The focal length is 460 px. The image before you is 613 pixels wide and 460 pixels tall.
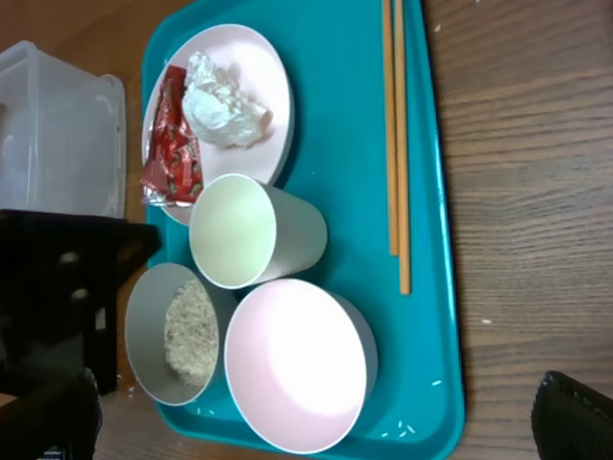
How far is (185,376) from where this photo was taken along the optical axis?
1.365ft

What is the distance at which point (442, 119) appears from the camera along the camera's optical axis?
319 millimetres

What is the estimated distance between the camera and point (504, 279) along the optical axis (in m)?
0.290

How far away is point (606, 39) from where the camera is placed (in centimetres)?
26.6

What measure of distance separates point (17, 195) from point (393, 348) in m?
0.581

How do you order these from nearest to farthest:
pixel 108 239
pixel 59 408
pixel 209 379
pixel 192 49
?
pixel 59 408 < pixel 108 239 < pixel 209 379 < pixel 192 49

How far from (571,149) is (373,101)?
5.56 inches

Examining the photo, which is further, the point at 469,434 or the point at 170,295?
the point at 170,295

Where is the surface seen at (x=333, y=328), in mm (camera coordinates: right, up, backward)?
(20, -72, -334)

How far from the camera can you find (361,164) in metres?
0.350

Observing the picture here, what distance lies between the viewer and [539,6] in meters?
0.288

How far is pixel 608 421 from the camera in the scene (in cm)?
7.1

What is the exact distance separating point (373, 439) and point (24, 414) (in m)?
0.299

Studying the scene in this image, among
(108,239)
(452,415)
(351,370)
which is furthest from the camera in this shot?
(351,370)

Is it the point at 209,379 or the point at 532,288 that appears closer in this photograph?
the point at 532,288

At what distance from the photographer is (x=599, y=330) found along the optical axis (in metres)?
0.260

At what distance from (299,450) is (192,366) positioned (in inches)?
5.49

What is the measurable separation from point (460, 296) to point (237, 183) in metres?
0.169

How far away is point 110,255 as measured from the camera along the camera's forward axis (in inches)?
10.44

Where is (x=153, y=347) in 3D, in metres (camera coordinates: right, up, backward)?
(-0.145, -0.111, -0.436)

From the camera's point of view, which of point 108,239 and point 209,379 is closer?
point 108,239

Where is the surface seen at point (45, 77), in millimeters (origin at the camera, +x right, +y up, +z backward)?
(-255, 149, -446)

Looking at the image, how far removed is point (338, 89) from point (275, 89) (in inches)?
2.27
